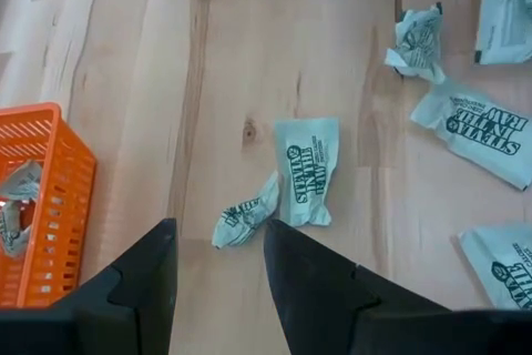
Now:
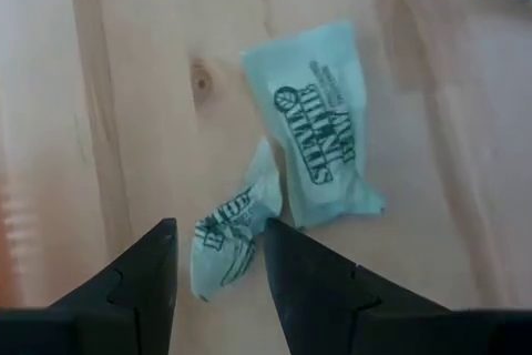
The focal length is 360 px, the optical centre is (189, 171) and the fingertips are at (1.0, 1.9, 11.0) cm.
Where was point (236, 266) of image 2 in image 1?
[239, 238]
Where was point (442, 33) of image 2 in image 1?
[390, 139]
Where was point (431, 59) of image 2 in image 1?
[381, 151]
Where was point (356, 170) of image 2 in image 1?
[322, 199]
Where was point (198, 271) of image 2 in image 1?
[218, 234]
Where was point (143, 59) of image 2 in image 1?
[219, 112]
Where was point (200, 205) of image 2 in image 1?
[229, 200]
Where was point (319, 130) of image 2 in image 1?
[306, 172]
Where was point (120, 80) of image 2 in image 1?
[202, 120]
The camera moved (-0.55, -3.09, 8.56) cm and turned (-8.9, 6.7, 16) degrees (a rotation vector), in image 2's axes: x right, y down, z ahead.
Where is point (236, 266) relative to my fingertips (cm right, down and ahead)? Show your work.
Same point in image 1: (239, 238)
Lens distortion: small
With the camera's turn undone = (239, 238) rotated by (8.9, -6.7, -16) degrees = (205, 171)
Parallax in y = 171 - 266 = -95 px
Pixels from centre = 171 - 171 = 0 px
Depth = (focal length · move down - pixels from centre · move ahead) / parallax = (360 · (-3.09) - 0 · 8.56) / (-95) = (-1112.4 - 0) / (-95) = -1112.4 / (-95) = 11.7 cm
Right of the camera = (x - centre x) · depth / focal length = (236 - 189) · 11.7 / 360 = 1.5 cm
Down from the camera = (y - centre y) · depth / focal length = (266 - 171) · 11.7 / 360 = 3.1 cm
From the fingertips = (right, down, depth) - fingertips = (1.5, 3.1, 11.7) - (1.0, 1.9, 11.0) = (0.5, 1.2, 0.7) cm
If I closed now, would that point be between the fingertips? maybe
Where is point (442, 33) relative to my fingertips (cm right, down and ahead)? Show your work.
Same point in image 1: (390, 139)
Lens distortion: small
With the camera's turn undone = (390, 139) rotated by (8.9, -6.7, -16) degrees = (321, 37)
Parallax in x = 321 - 442 = -121 px
Pixels from centre = 321 - 189 = 132 px
Depth = (focal length · move right - pixels from centre · move ahead) / parallax = (360 · (-0.55) - 132 · 8.56) / (-121) = (-198 - 1129.92) / (-121) = -1327.92 / (-121) = 11.0 cm
Right of the camera = (x - centre x) · depth / focal length = (442 - 189) · 11.0 / 360 = 7.7 cm
Down from the camera = (y - centre y) · depth / focal length = (33 - 171) · 11.0 / 360 = -4.2 cm
From the fingertips = (right, down, depth) - fingertips = (7.7, -4.2, 11.0) - (1.0, 1.9, 11.0) = (6.7, -6.1, 0.0) cm
If I closed now, would that point be between the fingertips? no
